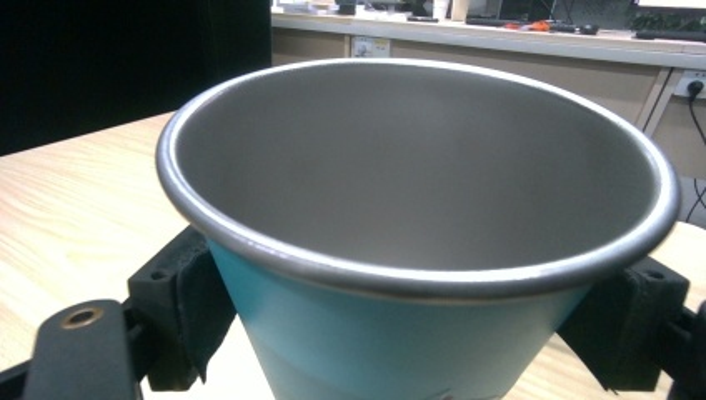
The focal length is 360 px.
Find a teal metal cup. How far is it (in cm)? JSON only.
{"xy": [418, 195], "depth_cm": 11.7}
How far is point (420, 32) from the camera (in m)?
1.480
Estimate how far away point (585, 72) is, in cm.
129.5
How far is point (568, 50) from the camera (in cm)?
126.0
